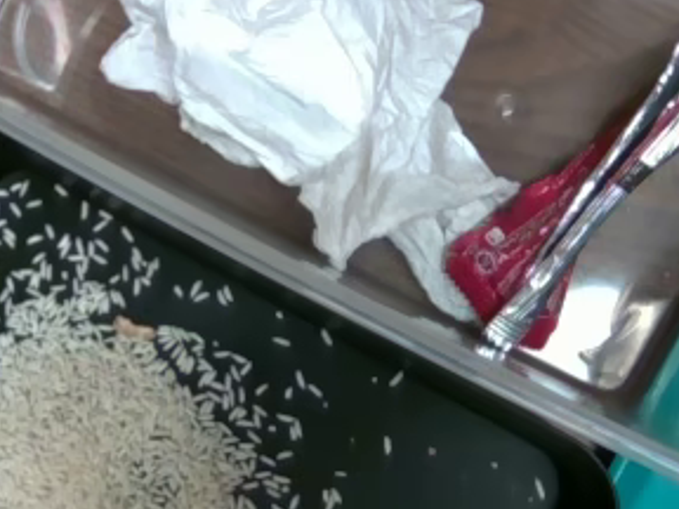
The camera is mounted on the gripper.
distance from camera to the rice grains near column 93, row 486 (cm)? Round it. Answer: Approximately 29 centimeters.
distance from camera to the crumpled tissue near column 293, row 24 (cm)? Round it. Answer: Approximately 27 centimeters.
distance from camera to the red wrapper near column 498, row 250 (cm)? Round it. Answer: Approximately 27 centimeters.
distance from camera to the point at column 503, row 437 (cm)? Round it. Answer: Approximately 28 centimeters.
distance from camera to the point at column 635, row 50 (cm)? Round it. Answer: Approximately 29 centimeters.
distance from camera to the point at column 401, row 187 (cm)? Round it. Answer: Approximately 25 centimeters.
